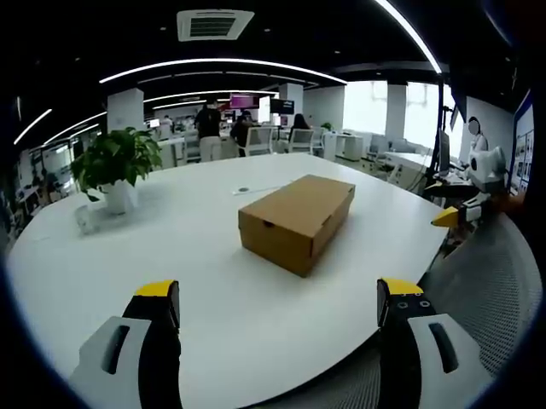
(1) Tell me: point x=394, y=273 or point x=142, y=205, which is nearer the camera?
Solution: Point x=394, y=273.
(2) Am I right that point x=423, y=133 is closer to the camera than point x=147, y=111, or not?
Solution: Yep.
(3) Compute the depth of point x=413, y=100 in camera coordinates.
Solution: 3.24 meters.
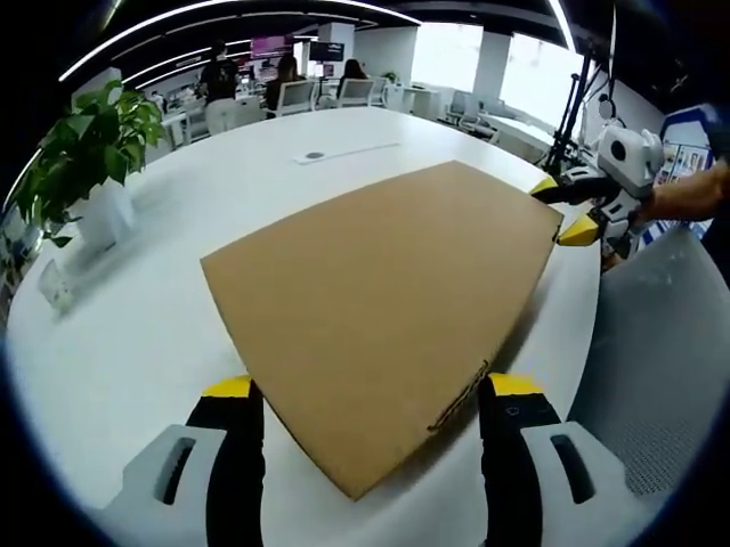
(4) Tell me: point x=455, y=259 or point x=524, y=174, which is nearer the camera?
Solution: Point x=455, y=259.
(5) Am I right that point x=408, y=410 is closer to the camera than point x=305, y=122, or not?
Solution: Yep.
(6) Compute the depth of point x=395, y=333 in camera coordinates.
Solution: 0.10 meters.
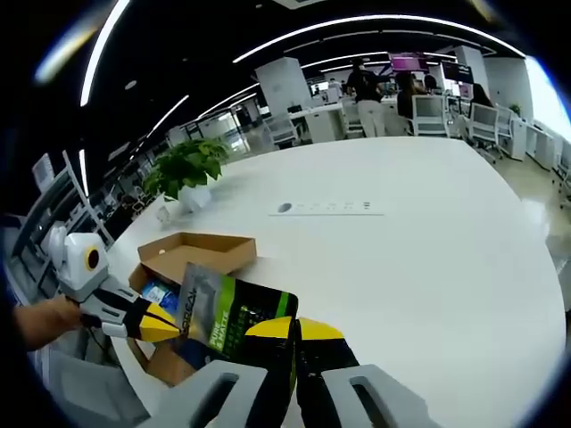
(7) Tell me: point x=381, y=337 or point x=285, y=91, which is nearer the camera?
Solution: Point x=381, y=337.
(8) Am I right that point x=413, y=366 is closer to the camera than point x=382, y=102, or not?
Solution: Yep.
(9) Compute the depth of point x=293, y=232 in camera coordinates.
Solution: 0.42 meters.
